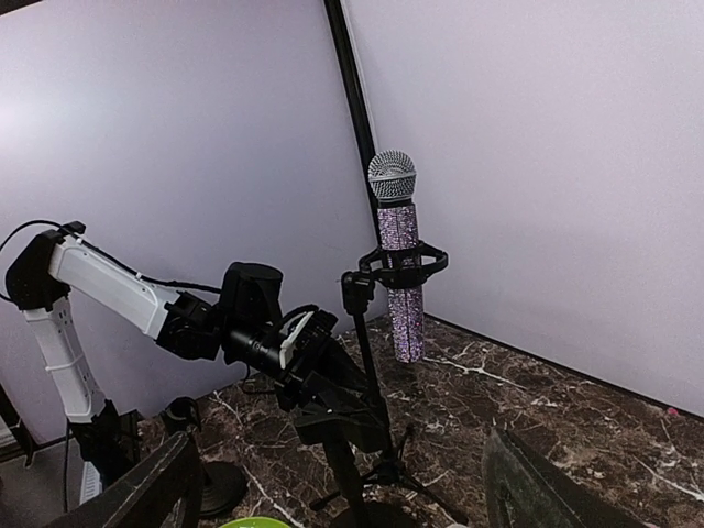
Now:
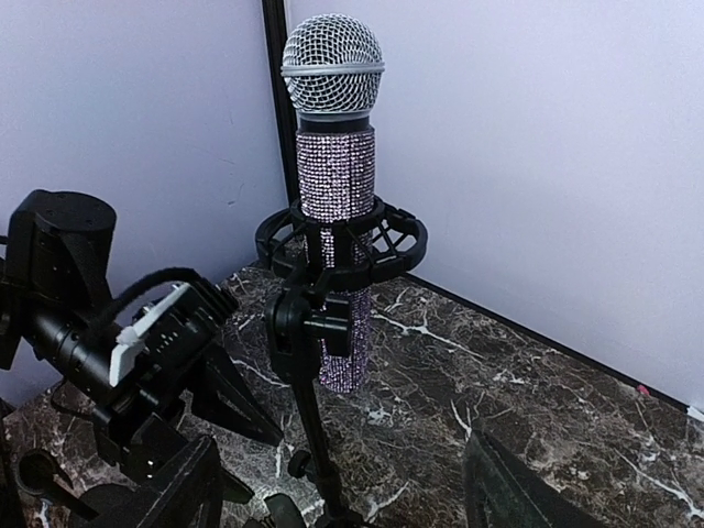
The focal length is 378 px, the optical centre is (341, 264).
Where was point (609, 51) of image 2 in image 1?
[585, 127]
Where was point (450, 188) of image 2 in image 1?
[498, 258]
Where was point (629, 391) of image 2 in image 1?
[656, 410]
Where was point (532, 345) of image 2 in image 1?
[570, 379]
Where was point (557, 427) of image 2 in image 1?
[580, 438]
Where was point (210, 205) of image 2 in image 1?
[321, 281]
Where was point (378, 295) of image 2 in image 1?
[449, 348]
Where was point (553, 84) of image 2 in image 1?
[553, 163]
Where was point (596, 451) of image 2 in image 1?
[615, 457]
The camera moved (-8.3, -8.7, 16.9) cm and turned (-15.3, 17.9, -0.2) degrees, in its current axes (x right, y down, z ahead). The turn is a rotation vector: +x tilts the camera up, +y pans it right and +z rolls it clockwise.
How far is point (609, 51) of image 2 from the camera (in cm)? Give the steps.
In image 1: (585, 127)
Lens distortion: too large to triangulate
Estimated depth ≈ 29.3 cm
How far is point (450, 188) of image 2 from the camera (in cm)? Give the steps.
In image 1: (498, 258)
Lens distortion: too large to triangulate
Estimated depth ≈ 54.1 cm
